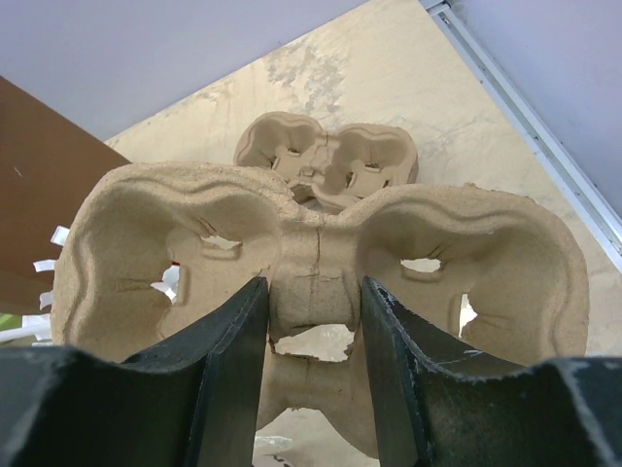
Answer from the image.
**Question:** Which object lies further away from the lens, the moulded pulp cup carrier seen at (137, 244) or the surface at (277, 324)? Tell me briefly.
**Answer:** The moulded pulp cup carrier seen at (137, 244) is the more distant one.

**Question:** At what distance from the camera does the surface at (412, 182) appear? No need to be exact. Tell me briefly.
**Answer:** Maybe 44 cm.

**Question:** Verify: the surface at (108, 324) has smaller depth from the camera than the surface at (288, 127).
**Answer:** Yes

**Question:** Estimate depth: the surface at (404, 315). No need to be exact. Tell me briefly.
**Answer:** The surface at (404, 315) sits about 10 cm away.

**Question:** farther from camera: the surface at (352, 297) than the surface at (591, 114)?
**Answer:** No

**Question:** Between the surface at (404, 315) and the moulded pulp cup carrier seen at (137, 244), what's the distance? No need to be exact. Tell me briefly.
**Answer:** Close to 13 cm.

